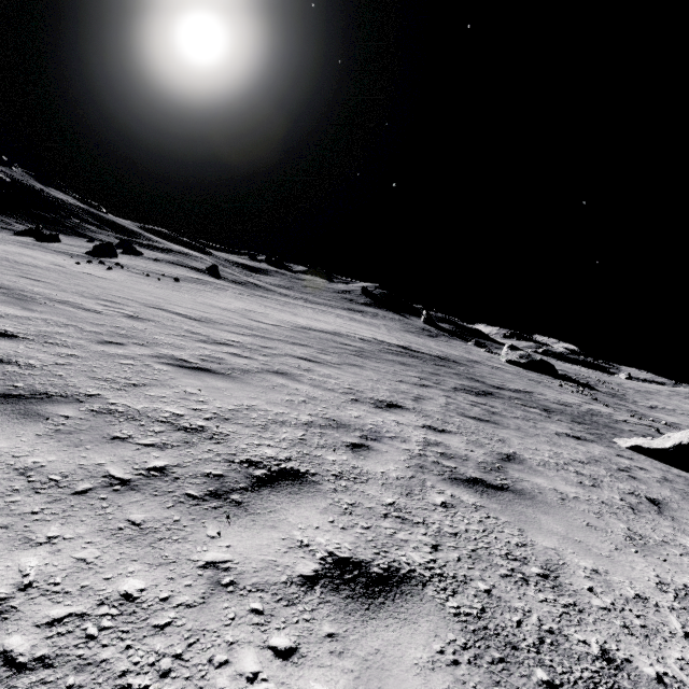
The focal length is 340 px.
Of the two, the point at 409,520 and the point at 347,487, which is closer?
the point at 409,520

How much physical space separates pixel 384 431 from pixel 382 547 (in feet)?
8.55

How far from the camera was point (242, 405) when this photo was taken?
4.12 metres

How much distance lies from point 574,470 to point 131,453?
6.25 meters

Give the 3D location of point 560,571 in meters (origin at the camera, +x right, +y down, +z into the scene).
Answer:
(1.56, 1.64, 2.49)

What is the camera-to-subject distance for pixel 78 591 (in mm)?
1338

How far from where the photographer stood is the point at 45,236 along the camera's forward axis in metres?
33.2

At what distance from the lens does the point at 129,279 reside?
1753 centimetres

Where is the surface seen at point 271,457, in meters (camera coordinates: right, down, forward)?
(-0.63, 0.98, 2.99)

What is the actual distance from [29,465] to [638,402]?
45.4 metres

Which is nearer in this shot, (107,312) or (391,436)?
(391,436)

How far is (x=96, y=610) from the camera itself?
1.28 meters

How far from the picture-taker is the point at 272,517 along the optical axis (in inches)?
85.0

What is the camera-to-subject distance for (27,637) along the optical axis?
113 cm

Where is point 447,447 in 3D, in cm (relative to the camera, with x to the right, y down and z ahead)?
(145, 145, 485)

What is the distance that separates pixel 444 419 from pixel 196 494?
532cm

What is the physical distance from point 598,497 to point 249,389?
4918 millimetres

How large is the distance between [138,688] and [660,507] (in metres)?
6.58

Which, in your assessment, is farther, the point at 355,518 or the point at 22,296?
the point at 22,296

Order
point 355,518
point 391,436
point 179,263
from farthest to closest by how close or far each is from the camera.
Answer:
point 179,263, point 391,436, point 355,518

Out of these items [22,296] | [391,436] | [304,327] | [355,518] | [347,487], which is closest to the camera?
[355,518]

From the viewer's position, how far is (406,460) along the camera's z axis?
12.7 ft

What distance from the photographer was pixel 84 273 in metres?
14.5
